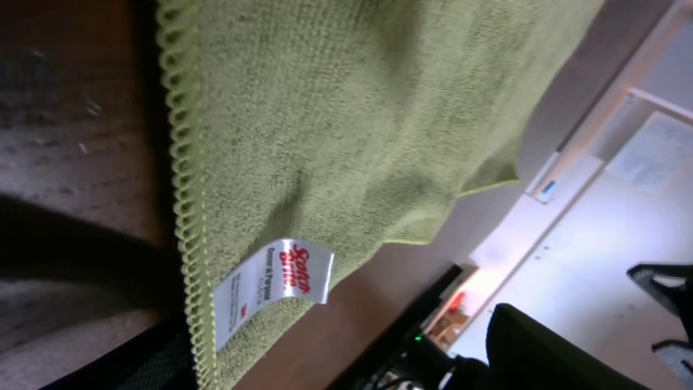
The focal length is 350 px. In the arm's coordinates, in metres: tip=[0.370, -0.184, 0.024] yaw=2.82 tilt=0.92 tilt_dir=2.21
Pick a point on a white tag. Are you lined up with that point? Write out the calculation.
White tag: pixel (287, 270)
Spot straight below the gripper: (272, 249)
Error right in the image ≈ 0.001 m
Error up in the image ≈ -0.012 m
Image right, in the arm's axes = (cos(yaw), sin(yaw)) = (cos(2.82), sin(2.82)) = (-0.949, 0.316)
Image up, in the arm's axes = (-sin(yaw), cos(yaw)) = (-0.316, -0.949)
Move = error right × image right + error up × image up = 0.001 × (-0.949, 0.316) + (-0.012) × (-0.316, -0.949) = (0.003, 0.012) m
Target = tip + move = (0.370, -0.184) + (0.003, 0.012) = (0.373, -0.172) m
Distance to move = √(0.003² + 0.012²) = 0.012 m
Lined up (within 0.02 m)? 0.012 < 0.02, so yes
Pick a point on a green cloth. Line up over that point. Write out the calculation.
Green cloth: pixel (352, 103)
Spot straight below the gripper: (272, 249)
Error right in the image ≈ 0.038 m
Error up in the image ≈ 0.033 m
Image right, in the arm's axes = (cos(yaw), sin(yaw)) = (cos(2.82), sin(2.82)) = (-0.949, 0.316)
Image up, in the arm's axes = (-sin(yaw), cos(yaw)) = (-0.316, -0.949)
Move = error right × image right + error up × image up = 0.038 × (-0.949, 0.316) + 0.033 × (-0.316, -0.949) = (-0.046, -0.019) m
Target = tip + move = (0.370, -0.184) + (-0.046, -0.019) = (0.324, -0.203) m
Distance to move = √((-0.046)² + (-0.019)²) = 0.050 m
Lined up already (within 0.02 m)? 0.050 ≥ 0.02, so no
